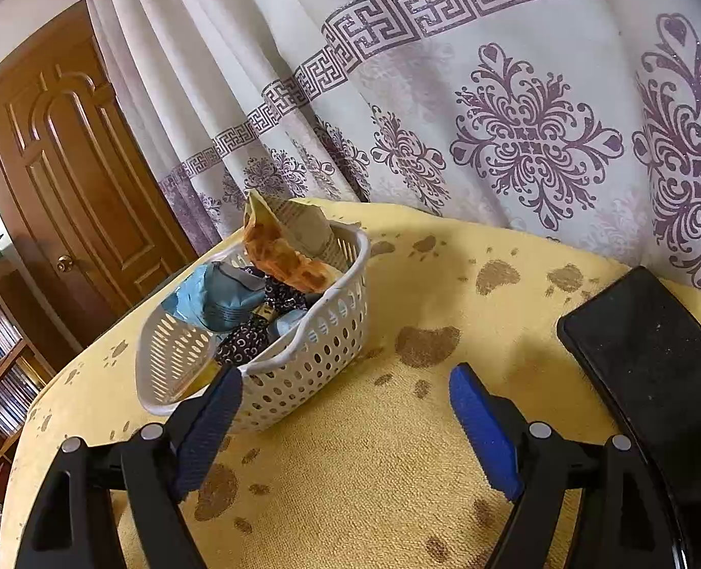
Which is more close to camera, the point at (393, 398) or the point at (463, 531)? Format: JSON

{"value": "point at (463, 531)"}

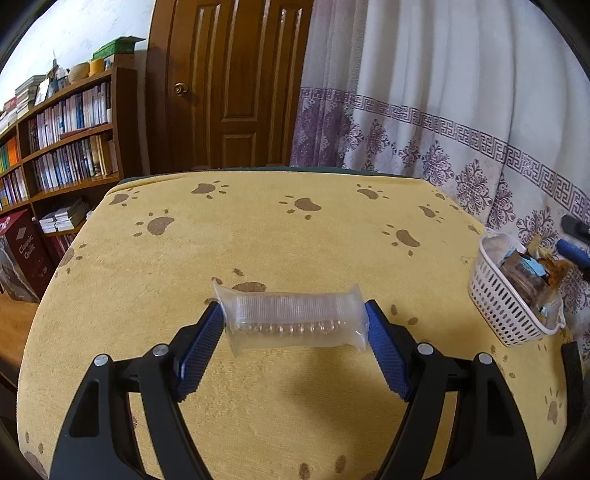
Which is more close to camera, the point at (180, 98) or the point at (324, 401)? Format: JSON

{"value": "point at (324, 401)"}

